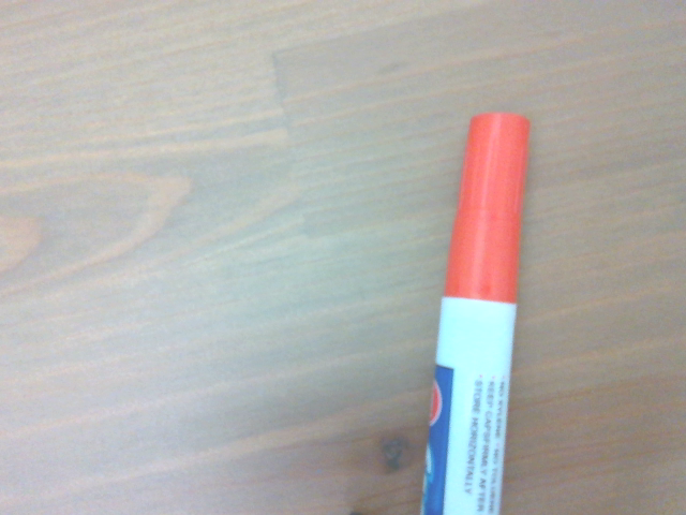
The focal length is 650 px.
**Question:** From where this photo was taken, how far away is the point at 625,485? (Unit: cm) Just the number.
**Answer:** 14

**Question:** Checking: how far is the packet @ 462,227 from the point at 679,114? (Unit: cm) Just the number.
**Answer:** packet not found

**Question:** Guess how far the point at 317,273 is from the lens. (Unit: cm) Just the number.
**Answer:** 15

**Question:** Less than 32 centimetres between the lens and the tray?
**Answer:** no tray in view

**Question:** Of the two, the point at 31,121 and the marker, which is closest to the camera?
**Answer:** marker

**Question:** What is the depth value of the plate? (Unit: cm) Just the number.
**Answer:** not in frame

